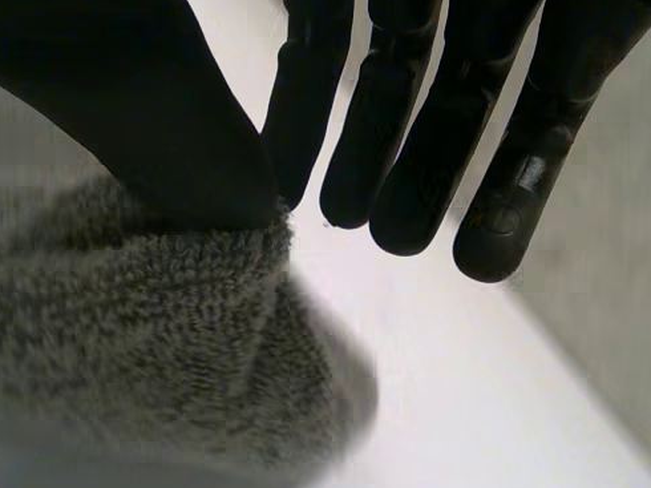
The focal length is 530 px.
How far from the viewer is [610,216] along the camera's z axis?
0.61 meters

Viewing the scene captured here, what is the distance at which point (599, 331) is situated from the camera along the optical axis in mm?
615

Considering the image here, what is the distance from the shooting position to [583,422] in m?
0.54

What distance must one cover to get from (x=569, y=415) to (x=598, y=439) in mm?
44

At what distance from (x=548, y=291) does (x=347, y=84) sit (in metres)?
0.41

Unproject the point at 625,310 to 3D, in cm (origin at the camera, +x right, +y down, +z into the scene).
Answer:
(34.8, 7.7, 60.0)

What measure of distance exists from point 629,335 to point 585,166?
0.20 m

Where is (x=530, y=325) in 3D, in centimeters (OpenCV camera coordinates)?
(24.9, 9.9, 63.0)

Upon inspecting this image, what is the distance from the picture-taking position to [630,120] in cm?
59.2

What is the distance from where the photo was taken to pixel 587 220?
61.8cm

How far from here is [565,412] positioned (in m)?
0.53

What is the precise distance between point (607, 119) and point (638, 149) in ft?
0.16

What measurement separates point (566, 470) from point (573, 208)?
0.31m

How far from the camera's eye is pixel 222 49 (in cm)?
64.8

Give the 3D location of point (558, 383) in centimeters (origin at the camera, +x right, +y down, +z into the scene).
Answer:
(25.8, 15.5, 57.1)

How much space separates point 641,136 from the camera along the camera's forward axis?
0.59 meters

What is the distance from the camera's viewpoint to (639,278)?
591 mm

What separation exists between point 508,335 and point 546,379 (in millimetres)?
61
